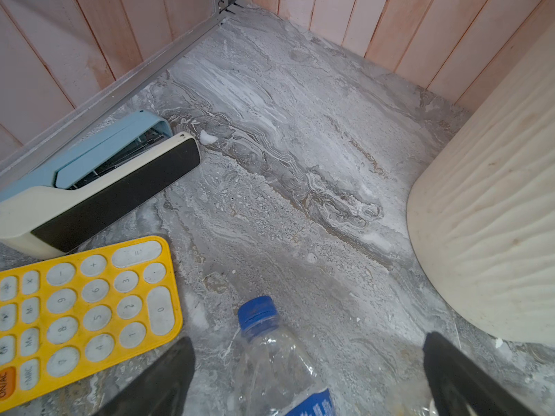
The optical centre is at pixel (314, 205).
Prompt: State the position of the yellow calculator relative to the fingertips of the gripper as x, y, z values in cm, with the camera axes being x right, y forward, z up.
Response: (-16.8, 7.5, -1.6)

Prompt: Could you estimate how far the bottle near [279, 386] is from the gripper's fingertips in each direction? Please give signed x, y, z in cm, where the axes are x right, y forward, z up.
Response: (-2.2, 9.2, -7.7)

